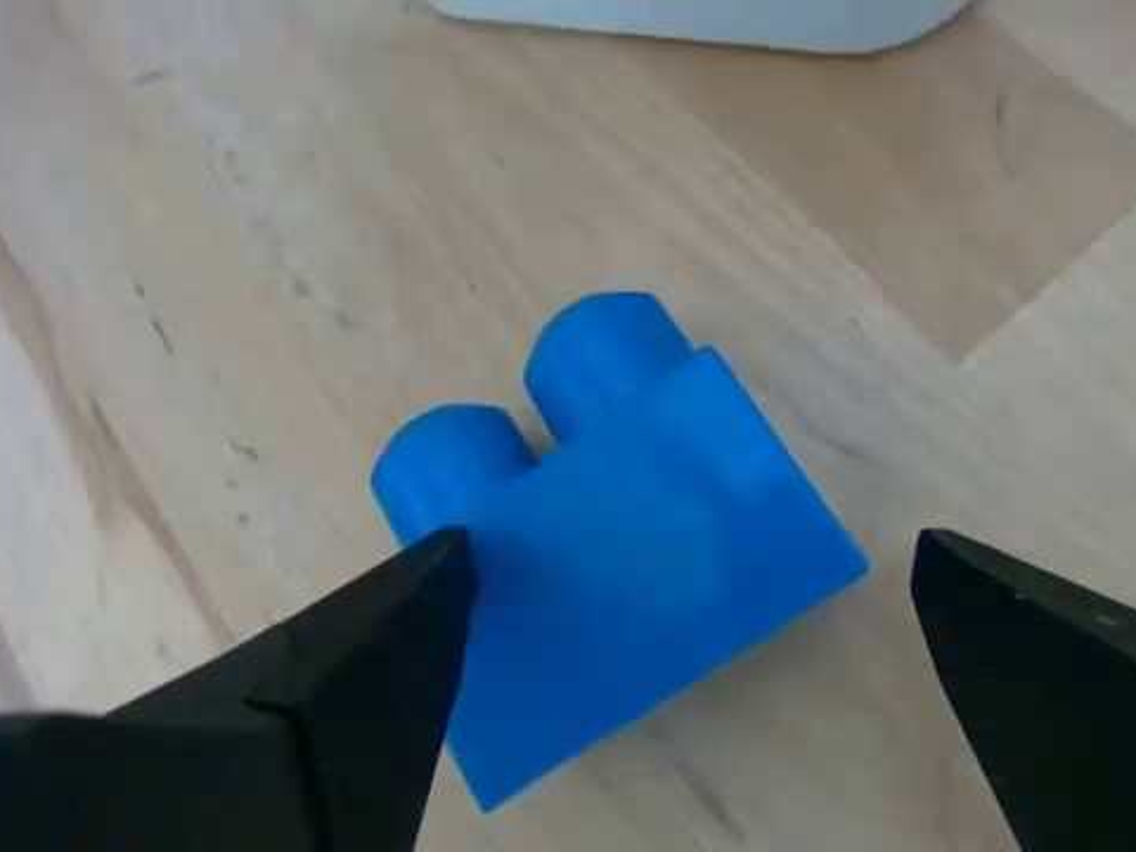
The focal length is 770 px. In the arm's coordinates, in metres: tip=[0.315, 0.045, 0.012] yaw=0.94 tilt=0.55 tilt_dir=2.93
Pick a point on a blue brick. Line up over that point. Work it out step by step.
Blue brick: at (618, 545)
Where the gripper would land: (697, 560)
Error right in the picture ≈ -0.010 m
Error up in the picture ≈ 0.002 m
Picture right, in the arm's axes = (cos(yaw), sin(yaw)) = (cos(0.94), sin(0.94)) = (0.590, 0.808)
Picture up, in the arm's axes = (-sin(yaw), cos(yaw)) = (-0.808, 0.590)
Move = error right × picture right + error up × picture up = -0.010 × (0.590, 0.808) + 0.002 × (-0.808, 0.590) = (-0.008, -0.007) m
Goal = tip + move = (0.315, 0.045) + (-0.008, -0.007) = (0.307, 0.038) m
Distance to move = √((-0.008)² + (-0.007)²) = 0.011 m
Already lined up (within 0.02 m)? 0.011 < 0.02, so yes
